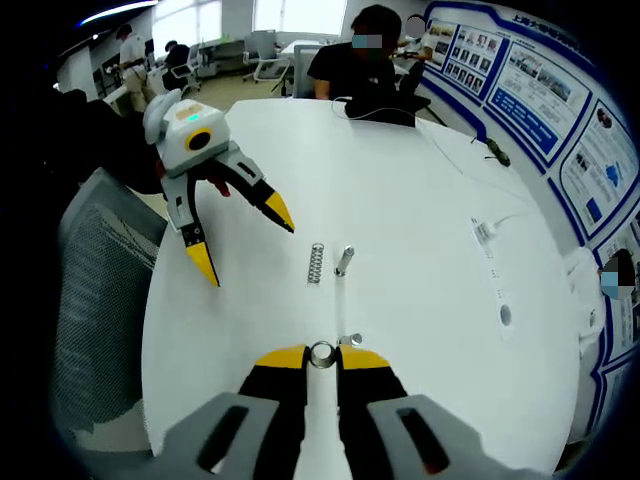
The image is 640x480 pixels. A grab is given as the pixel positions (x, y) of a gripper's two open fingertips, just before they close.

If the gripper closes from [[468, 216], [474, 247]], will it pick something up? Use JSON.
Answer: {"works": false, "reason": "misses"}

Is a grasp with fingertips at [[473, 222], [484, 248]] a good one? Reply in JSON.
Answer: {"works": true}

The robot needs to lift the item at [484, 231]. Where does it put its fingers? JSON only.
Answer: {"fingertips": [[481, 219], [495, 242]]}

